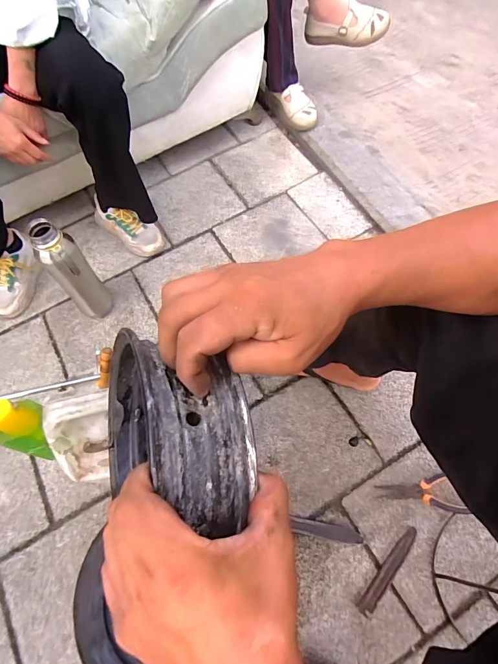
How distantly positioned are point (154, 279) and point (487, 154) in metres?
1.03

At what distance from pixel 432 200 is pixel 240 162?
1.845 feet

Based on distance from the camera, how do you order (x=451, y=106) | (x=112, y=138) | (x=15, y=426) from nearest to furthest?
1. (x=15, y=426)
2. (x=112, y=138)
3. (x=451, y=106)

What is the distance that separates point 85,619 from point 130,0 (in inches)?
46.52

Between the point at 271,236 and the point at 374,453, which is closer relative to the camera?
the point at 374,453

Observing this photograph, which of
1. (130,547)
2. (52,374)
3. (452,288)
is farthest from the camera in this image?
(52,374)

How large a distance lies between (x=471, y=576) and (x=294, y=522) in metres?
0.32

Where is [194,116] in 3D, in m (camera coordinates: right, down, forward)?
(-0.150, -0.592, 1.049)

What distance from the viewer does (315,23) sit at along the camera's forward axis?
3.397 feet

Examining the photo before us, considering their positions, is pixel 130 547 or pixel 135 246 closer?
pixel 130 547

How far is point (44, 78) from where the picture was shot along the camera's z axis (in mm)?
751

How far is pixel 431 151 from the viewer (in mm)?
1153

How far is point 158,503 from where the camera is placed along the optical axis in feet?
0.70

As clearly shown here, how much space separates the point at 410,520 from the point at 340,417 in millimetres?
228

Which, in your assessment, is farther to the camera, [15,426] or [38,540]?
[38,540]

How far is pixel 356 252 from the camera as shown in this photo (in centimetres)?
30.6

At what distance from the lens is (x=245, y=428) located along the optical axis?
0.870 feet

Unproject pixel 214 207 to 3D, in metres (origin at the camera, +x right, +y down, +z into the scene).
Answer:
(-0.100, -0.359, 1.101)

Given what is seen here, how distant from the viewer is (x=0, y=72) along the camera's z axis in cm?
78.0

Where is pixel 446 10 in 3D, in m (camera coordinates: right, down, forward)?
(0.706, -1.148, 1.364)

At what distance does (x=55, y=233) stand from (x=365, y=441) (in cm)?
74.8

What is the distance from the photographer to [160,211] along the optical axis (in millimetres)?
1089

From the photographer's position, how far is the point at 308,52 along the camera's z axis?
4.234ft
